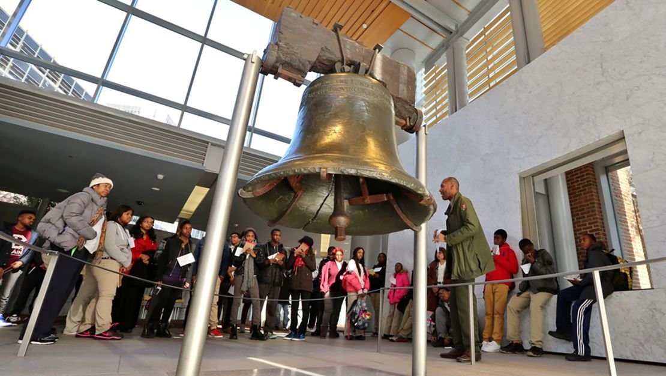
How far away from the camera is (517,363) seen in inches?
125

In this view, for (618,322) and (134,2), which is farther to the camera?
(134,2)

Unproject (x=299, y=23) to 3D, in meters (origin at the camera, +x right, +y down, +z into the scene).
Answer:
(-0.16, -0.79, 1.75)

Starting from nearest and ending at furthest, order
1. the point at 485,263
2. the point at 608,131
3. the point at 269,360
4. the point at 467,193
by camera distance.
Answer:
the point at 269,360 < the point at 485,263 < the point at 608,131 < the point at 467,193

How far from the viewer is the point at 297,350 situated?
3.40 m

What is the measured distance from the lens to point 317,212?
190 centimetres

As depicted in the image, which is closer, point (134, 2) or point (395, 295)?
point (395, 295)

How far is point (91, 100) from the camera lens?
6.51m

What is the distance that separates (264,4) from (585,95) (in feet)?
20.5

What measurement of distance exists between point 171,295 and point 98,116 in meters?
3.96

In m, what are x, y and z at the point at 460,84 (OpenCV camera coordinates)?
(2.48, -2.00, 7.05)

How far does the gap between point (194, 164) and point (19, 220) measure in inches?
112

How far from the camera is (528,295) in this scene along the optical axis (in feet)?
13.8

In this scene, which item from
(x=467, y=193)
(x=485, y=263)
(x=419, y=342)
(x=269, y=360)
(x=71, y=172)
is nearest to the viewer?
(x=419, y=342)

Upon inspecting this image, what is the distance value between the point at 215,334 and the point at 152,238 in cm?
146

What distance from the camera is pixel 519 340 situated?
418 cm

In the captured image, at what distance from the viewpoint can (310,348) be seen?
3648 millimetres

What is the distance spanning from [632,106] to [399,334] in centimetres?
427

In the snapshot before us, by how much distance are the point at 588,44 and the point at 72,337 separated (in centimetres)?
648

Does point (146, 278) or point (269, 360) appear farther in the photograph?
point (146, 278)

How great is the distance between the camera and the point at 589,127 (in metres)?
4.23

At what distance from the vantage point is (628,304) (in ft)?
11.4

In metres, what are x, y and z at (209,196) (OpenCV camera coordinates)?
(-2.89, 0.19, 8.50)
